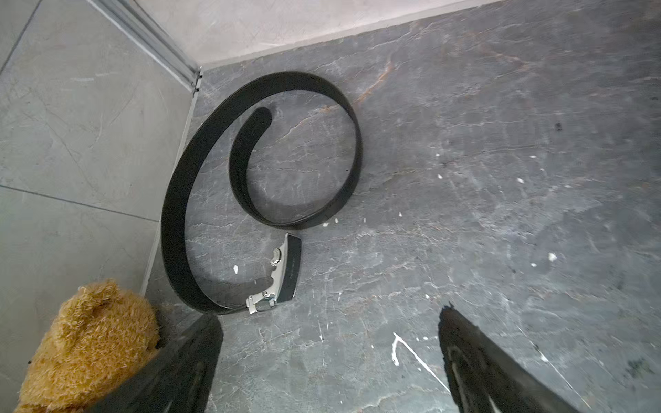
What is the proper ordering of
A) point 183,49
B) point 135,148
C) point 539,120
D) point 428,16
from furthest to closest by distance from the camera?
point 183,49
point 135,148
point 428,16
point 539,120

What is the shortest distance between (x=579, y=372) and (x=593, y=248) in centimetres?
9.4

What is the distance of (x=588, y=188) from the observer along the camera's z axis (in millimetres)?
212

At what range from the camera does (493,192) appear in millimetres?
234

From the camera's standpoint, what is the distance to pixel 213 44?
0.420m

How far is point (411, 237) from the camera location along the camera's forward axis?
24.5 centimetres

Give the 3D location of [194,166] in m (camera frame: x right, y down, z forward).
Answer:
(-0.213, -0.048, 0.366)

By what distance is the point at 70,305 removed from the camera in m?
0.221

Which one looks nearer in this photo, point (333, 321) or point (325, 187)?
point (333, 321)

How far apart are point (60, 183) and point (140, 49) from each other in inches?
9.30

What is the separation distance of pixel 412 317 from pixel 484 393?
0.555 ft

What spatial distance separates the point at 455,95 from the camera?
0.902ft

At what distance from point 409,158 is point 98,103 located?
0.448 m

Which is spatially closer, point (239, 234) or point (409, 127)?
point (409, 127)

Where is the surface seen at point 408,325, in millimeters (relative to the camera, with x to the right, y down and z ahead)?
(76, 114, 223)

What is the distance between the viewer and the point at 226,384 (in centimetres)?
26.0

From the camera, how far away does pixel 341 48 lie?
0.351 m
